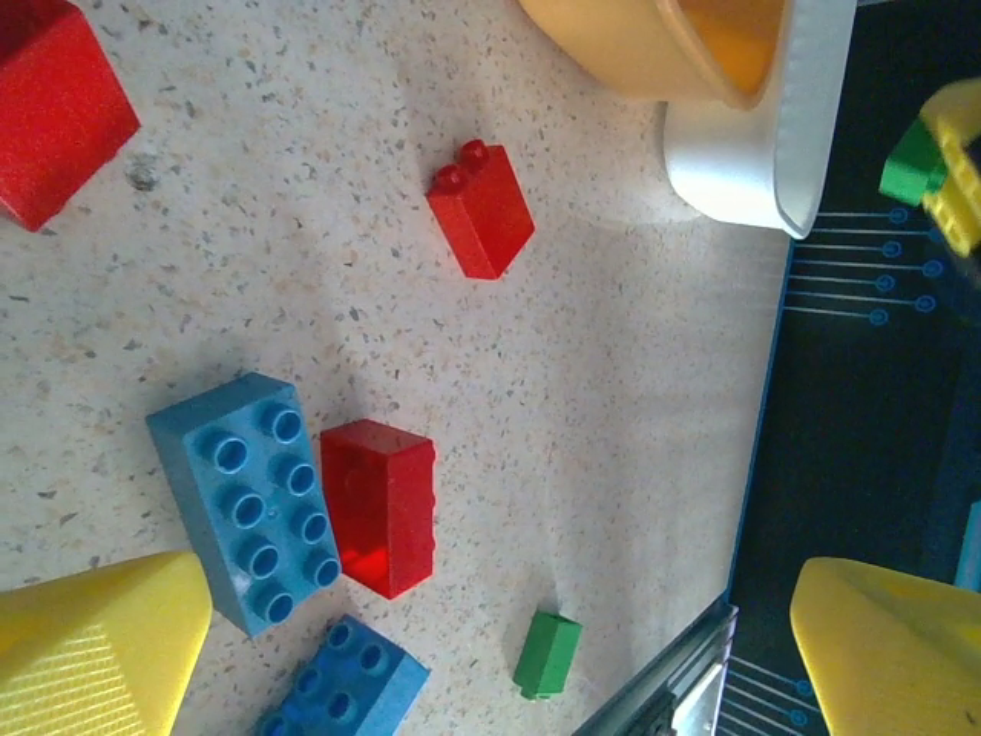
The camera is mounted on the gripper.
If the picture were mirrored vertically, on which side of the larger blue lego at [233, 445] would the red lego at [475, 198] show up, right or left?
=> right
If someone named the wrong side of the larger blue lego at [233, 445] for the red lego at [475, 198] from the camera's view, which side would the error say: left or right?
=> left
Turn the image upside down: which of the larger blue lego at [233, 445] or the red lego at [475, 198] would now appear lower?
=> the red lego
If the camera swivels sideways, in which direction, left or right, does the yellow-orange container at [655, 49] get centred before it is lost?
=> right
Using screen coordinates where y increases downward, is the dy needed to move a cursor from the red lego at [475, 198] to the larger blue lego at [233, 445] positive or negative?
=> positive
